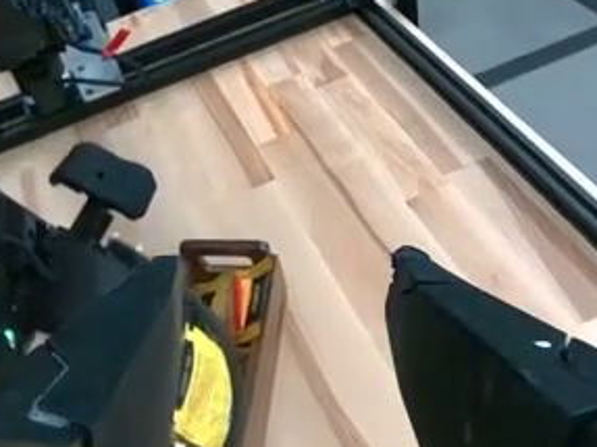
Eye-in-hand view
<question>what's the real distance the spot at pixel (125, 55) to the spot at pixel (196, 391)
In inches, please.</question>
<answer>19.5 inches</answer>
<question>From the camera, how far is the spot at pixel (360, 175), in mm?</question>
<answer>627 millimeters</answer>
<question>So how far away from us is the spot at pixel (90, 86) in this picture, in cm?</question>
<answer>73.6 centimeters</answer>
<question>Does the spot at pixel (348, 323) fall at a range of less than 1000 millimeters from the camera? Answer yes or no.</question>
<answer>yes</answer>
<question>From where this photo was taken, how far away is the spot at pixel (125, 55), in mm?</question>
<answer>782 millimeters</answer>
